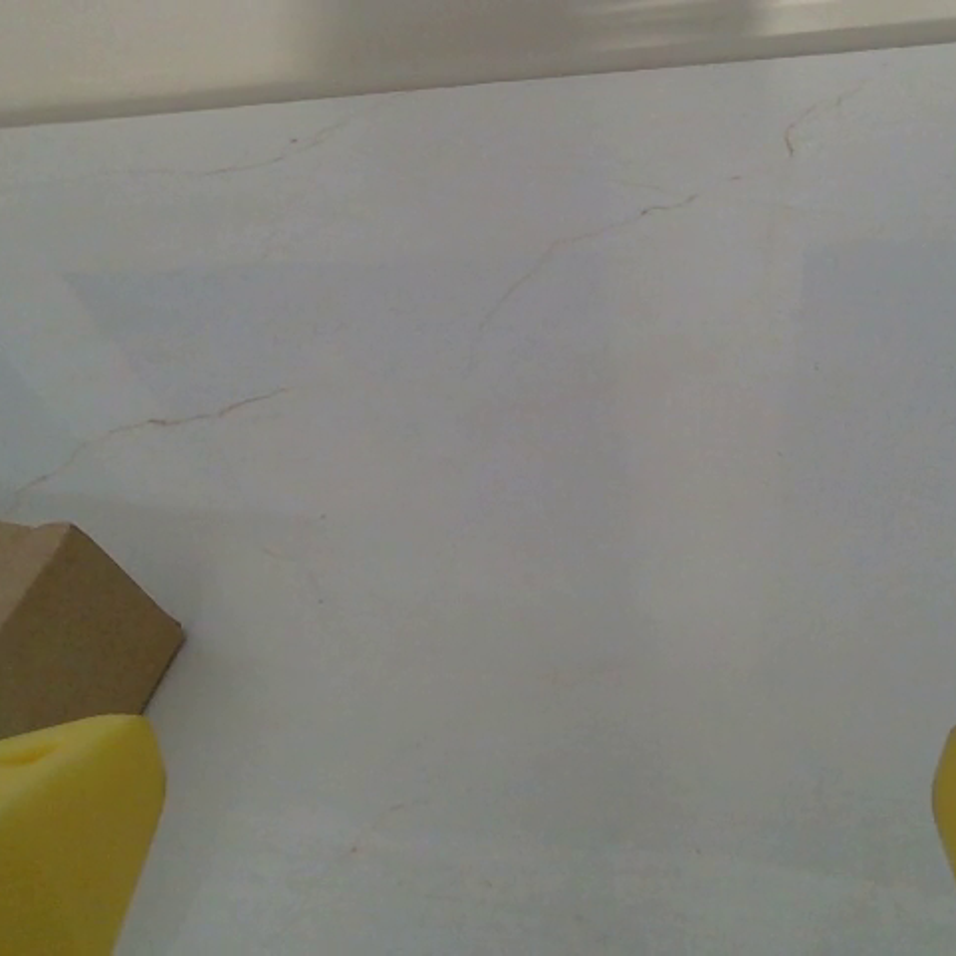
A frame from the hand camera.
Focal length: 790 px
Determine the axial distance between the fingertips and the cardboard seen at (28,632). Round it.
6 cm
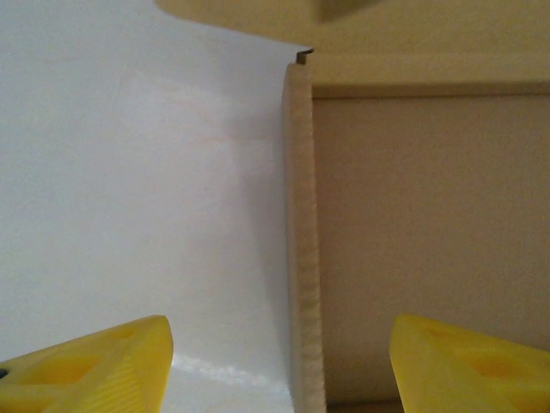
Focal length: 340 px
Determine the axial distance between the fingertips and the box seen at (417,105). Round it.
11 cm
